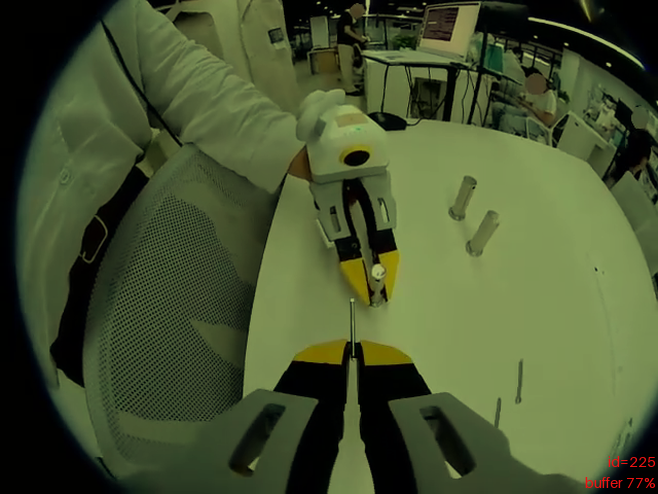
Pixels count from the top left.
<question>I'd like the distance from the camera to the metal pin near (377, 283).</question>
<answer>18.4 cm.</answer>
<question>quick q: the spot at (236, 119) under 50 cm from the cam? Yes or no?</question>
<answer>Yes.</answer>
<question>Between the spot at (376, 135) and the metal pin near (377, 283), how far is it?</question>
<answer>12.3 cm.</answer>
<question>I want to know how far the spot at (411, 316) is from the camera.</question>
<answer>21.3 cm.</answer>
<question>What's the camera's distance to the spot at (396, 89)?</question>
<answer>144.0 cm.</answer>
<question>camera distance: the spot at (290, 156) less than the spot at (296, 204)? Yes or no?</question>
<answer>Yes.</answer>
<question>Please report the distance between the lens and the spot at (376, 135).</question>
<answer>15.6 cm.</answer>
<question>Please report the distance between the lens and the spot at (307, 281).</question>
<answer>24.7 cm.</answer>
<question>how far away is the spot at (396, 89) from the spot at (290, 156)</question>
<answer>179.5 cm.</answer>
